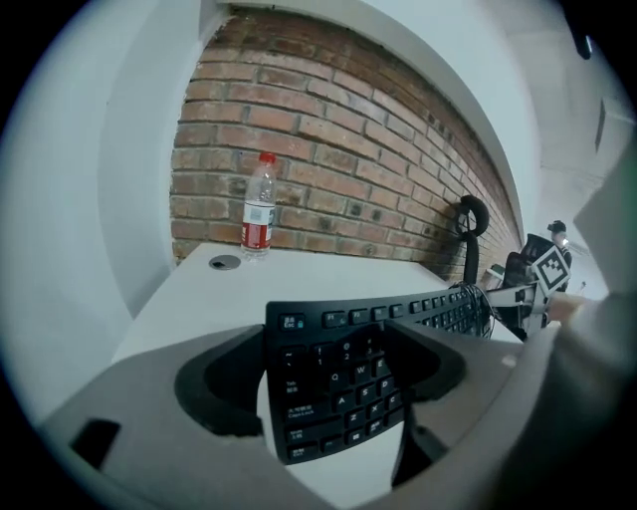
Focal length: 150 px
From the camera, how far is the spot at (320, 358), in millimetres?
Around 94 millimeters
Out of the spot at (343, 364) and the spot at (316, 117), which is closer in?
The spot at (343, 364)
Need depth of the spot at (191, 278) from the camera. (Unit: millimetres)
Around 215 millimeters
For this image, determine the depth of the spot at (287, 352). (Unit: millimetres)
Around 89 millimeters
